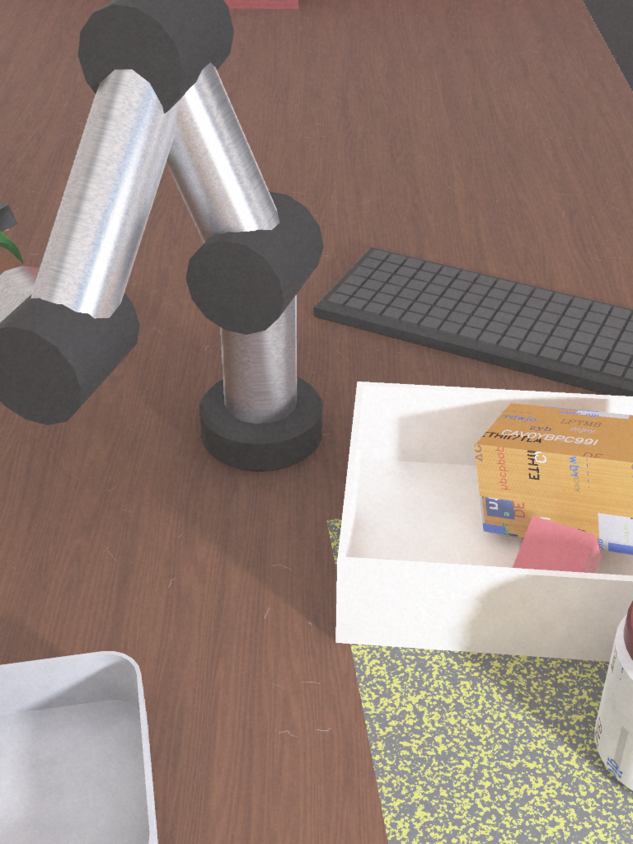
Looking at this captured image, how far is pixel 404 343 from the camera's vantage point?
108.3 centimetres

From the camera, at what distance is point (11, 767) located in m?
0.705

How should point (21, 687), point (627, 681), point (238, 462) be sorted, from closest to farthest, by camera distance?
point (627, 681) < point (21, 687) < point (238, 462)

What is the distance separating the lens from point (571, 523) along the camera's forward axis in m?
0.822

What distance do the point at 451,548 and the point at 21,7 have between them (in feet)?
4.480

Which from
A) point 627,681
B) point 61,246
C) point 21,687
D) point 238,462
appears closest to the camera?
point 627,681

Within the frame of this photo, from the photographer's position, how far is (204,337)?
1.090 meters

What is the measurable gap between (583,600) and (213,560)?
26.8 cm

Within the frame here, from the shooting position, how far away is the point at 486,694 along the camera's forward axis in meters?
0.755

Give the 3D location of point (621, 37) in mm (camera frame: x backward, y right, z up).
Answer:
(-3049, 795, 1000)

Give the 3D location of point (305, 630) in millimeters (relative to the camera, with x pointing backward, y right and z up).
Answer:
(-799, -8, -142)

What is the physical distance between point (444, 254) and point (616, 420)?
16.93 inches

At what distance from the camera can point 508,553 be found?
2.806 feet

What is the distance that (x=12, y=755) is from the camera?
28.06 inches

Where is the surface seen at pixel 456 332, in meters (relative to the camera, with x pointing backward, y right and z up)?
(-1.066, 0.127, 0.081)

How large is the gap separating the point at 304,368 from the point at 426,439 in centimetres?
17.1

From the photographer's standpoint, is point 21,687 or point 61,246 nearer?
point 21,687

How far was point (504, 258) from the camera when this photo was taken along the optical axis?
3.973 ft

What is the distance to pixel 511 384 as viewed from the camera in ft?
3.382

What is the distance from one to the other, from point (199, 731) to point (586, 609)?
25.7cm

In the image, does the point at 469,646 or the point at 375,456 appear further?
the point at 375,456

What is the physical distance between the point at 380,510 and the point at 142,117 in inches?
13.25
